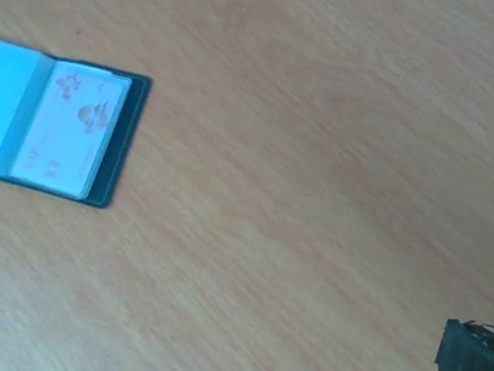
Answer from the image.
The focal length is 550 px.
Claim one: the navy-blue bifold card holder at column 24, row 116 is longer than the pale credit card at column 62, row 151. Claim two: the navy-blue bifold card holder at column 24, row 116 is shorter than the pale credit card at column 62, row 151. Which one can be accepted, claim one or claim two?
claim one
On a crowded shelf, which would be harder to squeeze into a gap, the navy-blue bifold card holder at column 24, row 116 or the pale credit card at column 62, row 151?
the navy-blue bifold card holder
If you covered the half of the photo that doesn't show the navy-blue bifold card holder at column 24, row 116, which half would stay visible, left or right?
left
